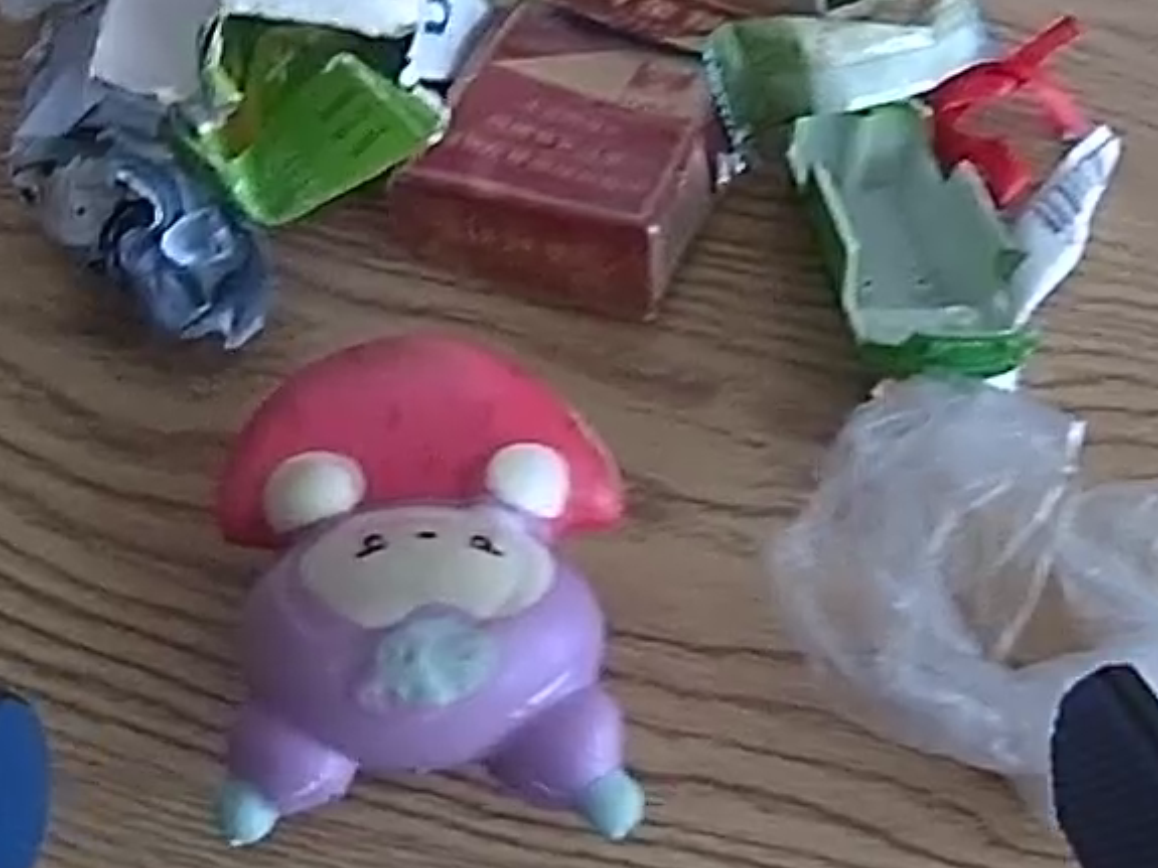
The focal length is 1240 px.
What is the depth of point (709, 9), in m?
0.28
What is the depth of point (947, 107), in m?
0.28
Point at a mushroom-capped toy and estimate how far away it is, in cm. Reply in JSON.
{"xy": [419, 619], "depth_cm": 16.7}
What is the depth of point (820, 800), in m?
0.19
